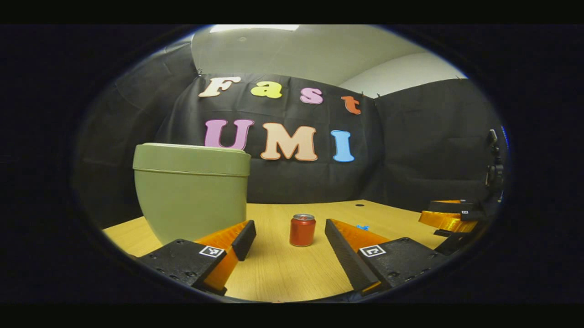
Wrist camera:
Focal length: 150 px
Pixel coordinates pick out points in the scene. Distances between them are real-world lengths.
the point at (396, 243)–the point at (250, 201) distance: 847 millimeters
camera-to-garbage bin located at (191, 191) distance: 167 millimeters
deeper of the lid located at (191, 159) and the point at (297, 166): the point at (297, 166)
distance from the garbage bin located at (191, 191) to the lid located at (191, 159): 53 millimeters
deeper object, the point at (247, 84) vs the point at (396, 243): the point at (247, 84)
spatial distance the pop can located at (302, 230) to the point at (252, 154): 643 millimeters
